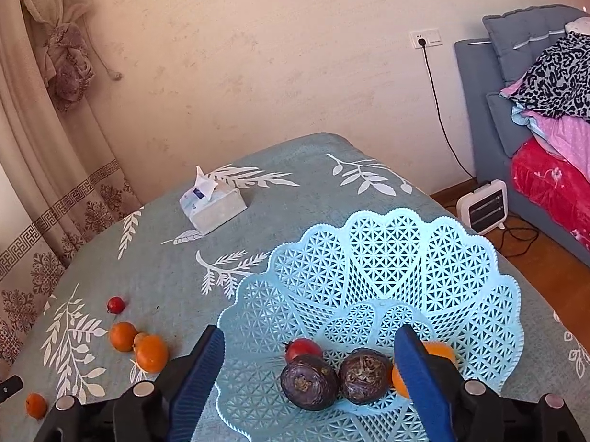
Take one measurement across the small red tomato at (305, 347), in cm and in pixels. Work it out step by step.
Physical span: about 2.6 cm
Edge pixels: (284, 351), (319, 346)
Apparent span = sqrt((319 - 284)^2 + (351 - 346)^2) = 35 px
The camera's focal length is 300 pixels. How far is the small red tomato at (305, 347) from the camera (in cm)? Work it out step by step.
Distance = focal length * physical span / apparent span = 300 * 2.6 / 35 = 22.3 cm
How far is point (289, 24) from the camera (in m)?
0.944
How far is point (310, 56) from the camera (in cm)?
103.6
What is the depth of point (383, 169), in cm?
42.9
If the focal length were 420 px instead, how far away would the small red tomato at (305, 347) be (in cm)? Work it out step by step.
Distance = focal length * physical span / apparent span = 420 * 2.6 / 35 = 31.2 cm
